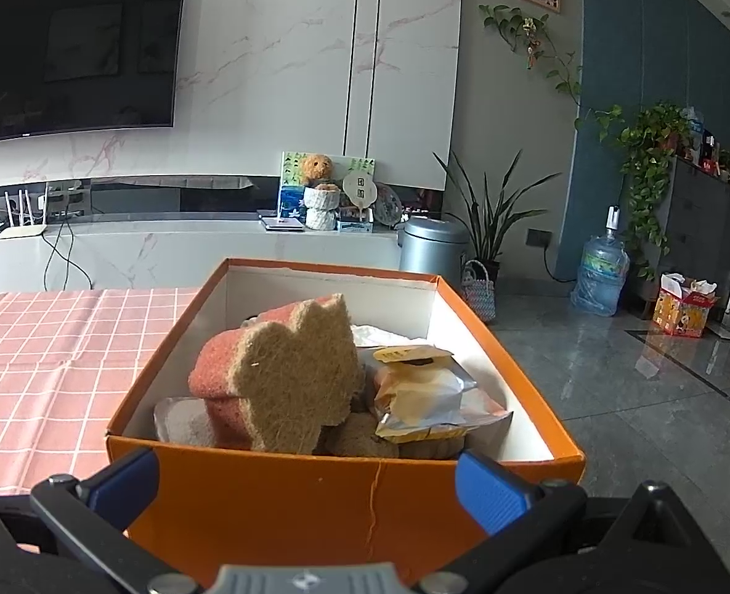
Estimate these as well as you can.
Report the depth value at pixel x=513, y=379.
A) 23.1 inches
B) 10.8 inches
B

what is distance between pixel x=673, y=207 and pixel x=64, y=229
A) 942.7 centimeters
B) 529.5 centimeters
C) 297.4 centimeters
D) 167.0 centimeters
C

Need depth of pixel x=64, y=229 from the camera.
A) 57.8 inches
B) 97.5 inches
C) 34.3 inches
A

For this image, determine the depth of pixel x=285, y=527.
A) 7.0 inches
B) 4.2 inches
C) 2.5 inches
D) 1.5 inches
A

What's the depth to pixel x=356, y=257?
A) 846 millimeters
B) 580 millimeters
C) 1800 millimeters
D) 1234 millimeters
C

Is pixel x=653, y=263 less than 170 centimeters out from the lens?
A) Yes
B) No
B

